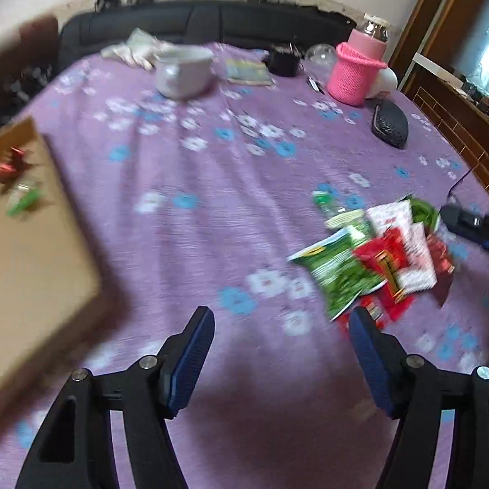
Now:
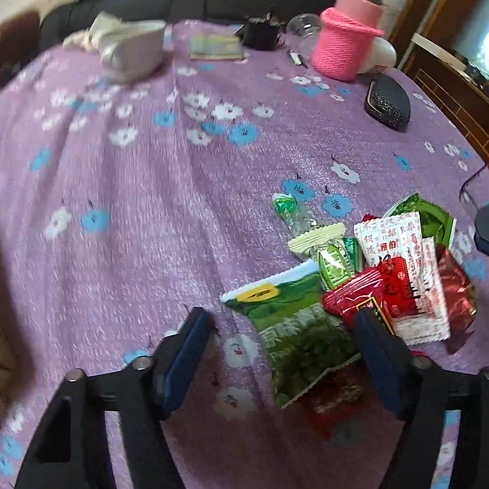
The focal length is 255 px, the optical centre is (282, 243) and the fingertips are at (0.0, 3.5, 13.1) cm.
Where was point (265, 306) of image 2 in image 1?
[315, 257]
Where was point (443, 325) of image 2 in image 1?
[431, 276]
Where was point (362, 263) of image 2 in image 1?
[375, 232]
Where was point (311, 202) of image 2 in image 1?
[337, 199]
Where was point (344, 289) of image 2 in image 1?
[365, 245]
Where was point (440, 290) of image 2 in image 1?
[428, 254]
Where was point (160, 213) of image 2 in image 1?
[237, 200]
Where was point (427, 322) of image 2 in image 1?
[420, 273]
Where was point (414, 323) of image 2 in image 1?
[410, 272]
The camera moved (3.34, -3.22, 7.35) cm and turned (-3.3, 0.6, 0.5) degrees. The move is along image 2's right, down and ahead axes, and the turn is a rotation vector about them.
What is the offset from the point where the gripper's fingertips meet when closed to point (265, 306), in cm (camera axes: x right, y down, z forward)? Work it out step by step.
Same point in image 1: (315, 257)
Lens distortion: small
Corrected for the turn = (315, 257) rotated by (3.3, -0.6, -0.5) degrees = (312, 242)
Shift in y = 242 − 306 = -64 px
Pixels from centre = 242 − 243 = -1 px
Depth = (focal length × move down − pixels from centre × move ahead) ÷ shift = (255 × (-3.22) − (-1) × 7.35) ÷ (-64) = (-821.1 − (-7.35)) ÷ (-64) = -813.75 ÷ (-64) = 12.7 cm
Right of the camera = (x − centre x) × depth ÷ focal length = (265 − 282) × 12.7 ÷ 255 = -0.8 cm
Down from the camera = (y − centre y) × depth ÷ focal length = (306 − 243) × 12.7 ÷ 255 = 3.1 cm
Offset = (right, down, depth) − fingertips = (-0.8, 3.1, 12.7) − (0.0, 3.5, 13.1) = (-0.8, -0.4, -0.4) cm
Is that point where the fingertips would close? yes
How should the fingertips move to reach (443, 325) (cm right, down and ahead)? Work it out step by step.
Same point in image 1: (431, 276)
Lens distortion: too large to triangulate
Depth by eye ≈ 12.2 cm
Right of the camera ≈ 9.4 cm
Down from the camera ≈ 4.8 cm
Offset = (right, down, depth) − fingertips = (9.4, 4.8, 12.2) − (0.0, 3.5, 13.1) = (9.4, 1.3, -0.9) cm
Is that point where the fingertips would close? no
